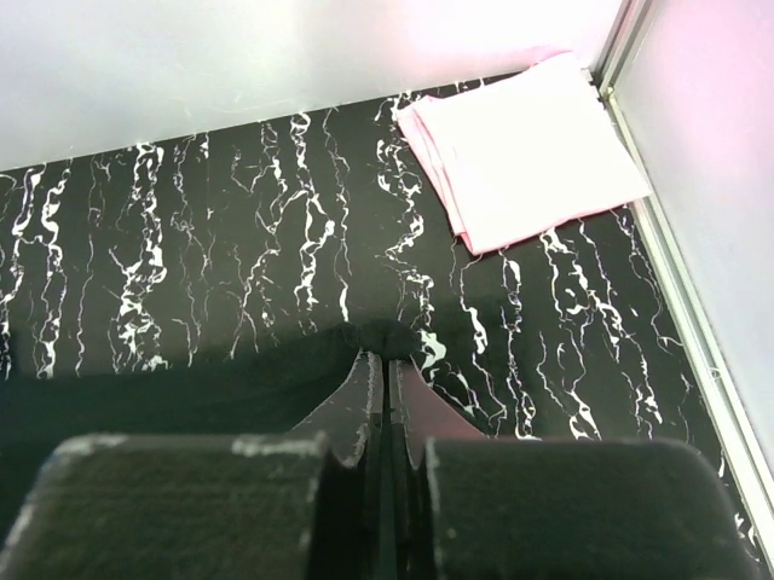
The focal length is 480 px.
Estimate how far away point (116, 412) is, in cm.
52.6
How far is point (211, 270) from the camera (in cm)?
57.3
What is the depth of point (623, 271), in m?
0.526
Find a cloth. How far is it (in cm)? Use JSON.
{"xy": [523, 156], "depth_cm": 57.0}
